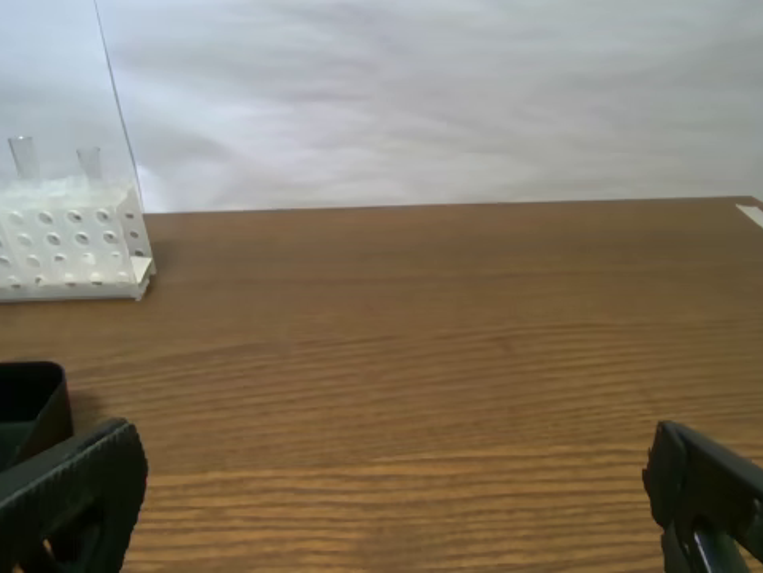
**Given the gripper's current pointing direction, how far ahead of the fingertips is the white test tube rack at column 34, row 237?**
28.0 cm

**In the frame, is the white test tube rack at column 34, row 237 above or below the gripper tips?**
above

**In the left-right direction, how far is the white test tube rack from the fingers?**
left by 30.7 cm

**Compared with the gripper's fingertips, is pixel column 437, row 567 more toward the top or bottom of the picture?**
bottom

